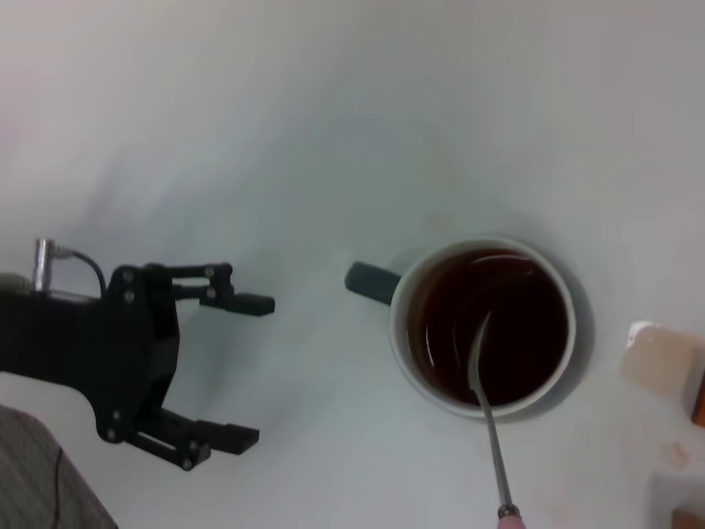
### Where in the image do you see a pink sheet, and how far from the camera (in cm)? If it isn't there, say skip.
skip

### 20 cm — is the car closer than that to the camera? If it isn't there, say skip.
skip

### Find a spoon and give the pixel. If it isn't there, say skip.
485,401

